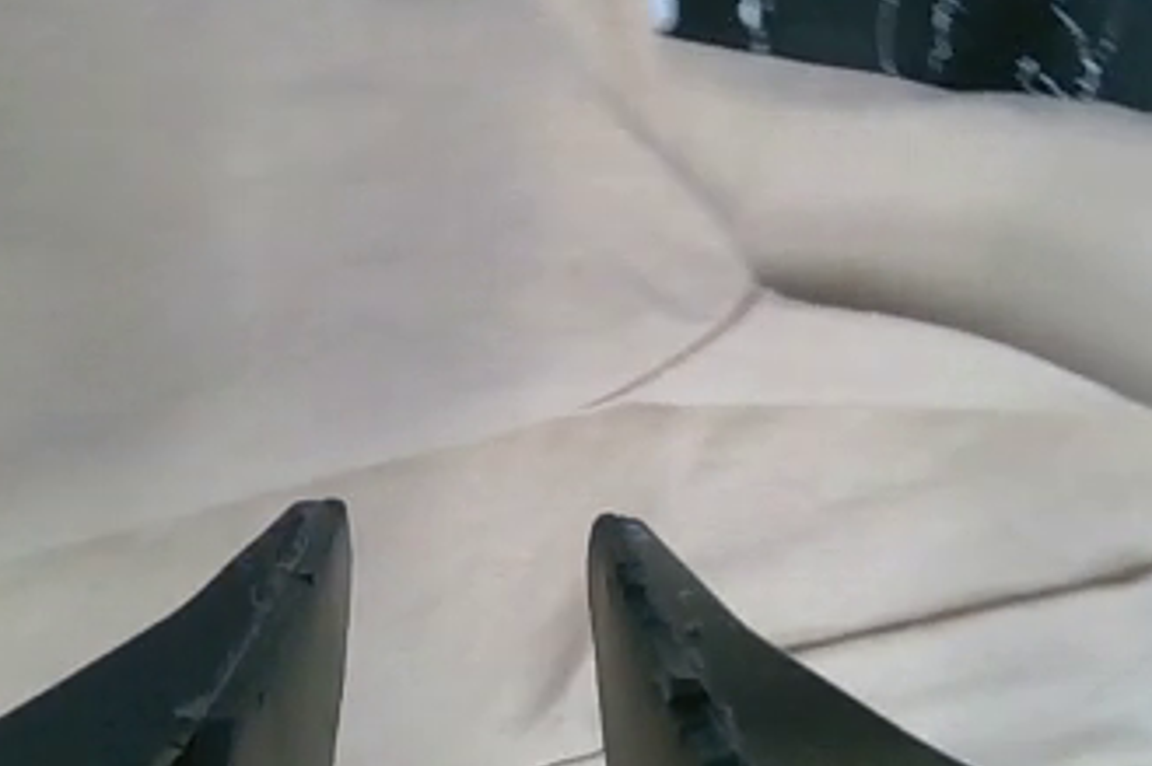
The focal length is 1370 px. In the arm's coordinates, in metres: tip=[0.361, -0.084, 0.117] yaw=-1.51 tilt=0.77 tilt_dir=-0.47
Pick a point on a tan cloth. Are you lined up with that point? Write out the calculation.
Tan cloth: pixel (40, 152)
Going straight down, the gripper lands at: (211, 353)
Gap right in the image ≈ -0.028 m
Gap up in the image ≈ 0.036 m
Image right, in the arm's axes = (cos(yaw), sin(yaw)) = (cos(-1.51), sin(-1.51)) = (0.061, -0.998)
Image up, in the arm's axes = (-sin(yaw), cos(yaw)) = (0.998, 0.061)
Move = gap right × image right + gap up × image up = -0.028 × (0.061, -0.998) + 0.036 × (0.998, 0.061) = (0.034, 0.030) m
Target = tip + move = (0.361, -0.084) + (0.034, 0.030) = (0.395, -0.054) m
Distance to move = √(0.034² + 0.030²) = 0.045 m
Lined up (within 0.02 m)? 0.045 ≥ 0.02, so no
